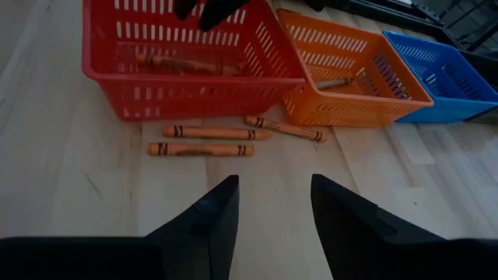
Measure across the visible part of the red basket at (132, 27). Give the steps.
Physical span ≈ 15.4 cm
Edges: (82, 60), (298, 60)
Apparent span = 298 - 82 = 216 px
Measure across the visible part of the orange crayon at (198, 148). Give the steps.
Physical span ≈ 8.1 cm
Edges: (149, 148), (254, 150)
Apparent span = √((254 - 149)² + (150 - 148)²) = 105 px
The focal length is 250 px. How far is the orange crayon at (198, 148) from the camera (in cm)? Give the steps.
Depth = focal length × physical span / apparent span = 250 × 8.1 / 105 = 19.3 cm
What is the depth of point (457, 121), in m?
0.36
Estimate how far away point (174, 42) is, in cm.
24.7
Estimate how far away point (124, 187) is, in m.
0.16
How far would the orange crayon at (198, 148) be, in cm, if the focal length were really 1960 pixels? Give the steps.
Depth = focal length × physical span / apparent span = 1960 × 8.1 / 105 = 151.2 cm
